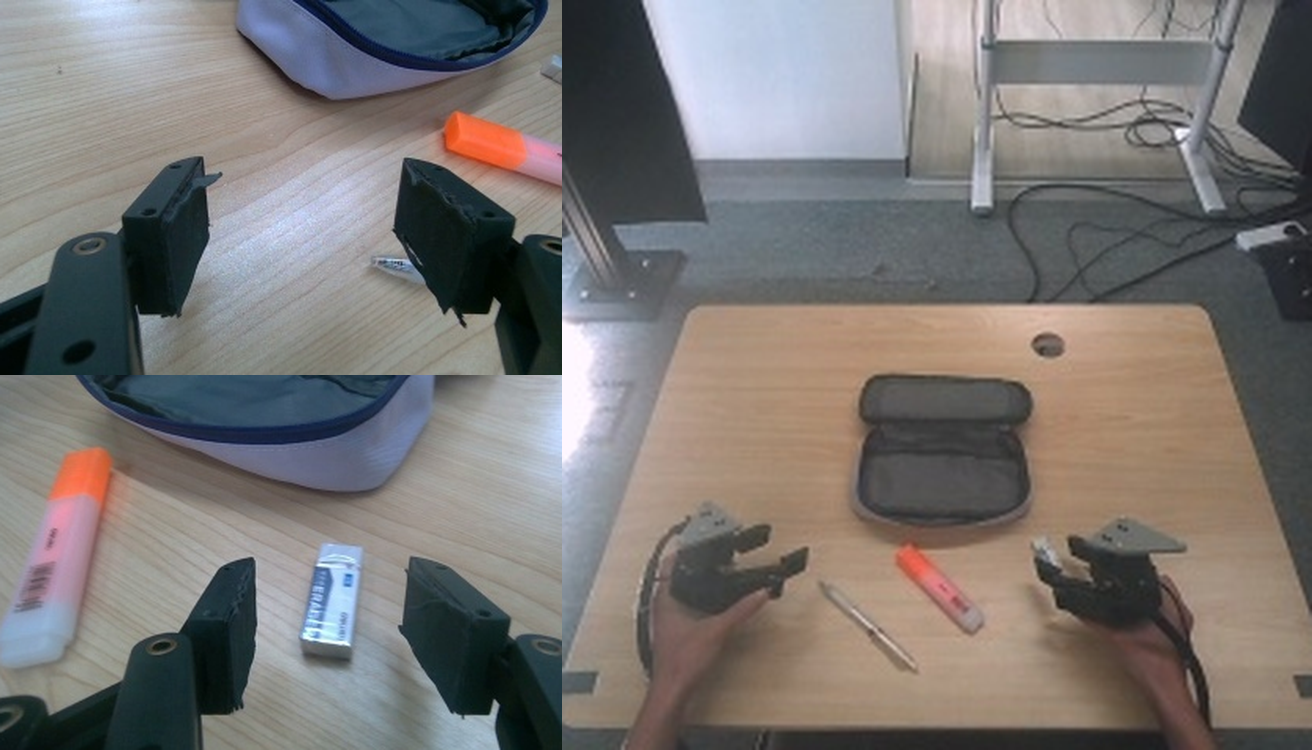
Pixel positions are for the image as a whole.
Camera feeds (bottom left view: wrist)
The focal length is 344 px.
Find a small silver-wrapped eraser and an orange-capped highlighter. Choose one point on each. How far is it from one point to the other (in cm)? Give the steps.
Small silver-wrapped eraser: pixel (332, 598), depth ≈ 12.3 cm
Orange-capped highlighter: pixel (52, 557), depth ≈ 14.5 cm
Difference in the image plane ≈ 11.8 cm
Depth difference = 14.5 - 12.3 = 2.2 cm
Straight-line distance = √(difference in the image plane² + depth difference²) = √(11.8² + 2.2²) = 12.0 cm
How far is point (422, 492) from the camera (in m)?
0.165
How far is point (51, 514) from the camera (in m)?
0.161
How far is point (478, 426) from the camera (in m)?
0.190
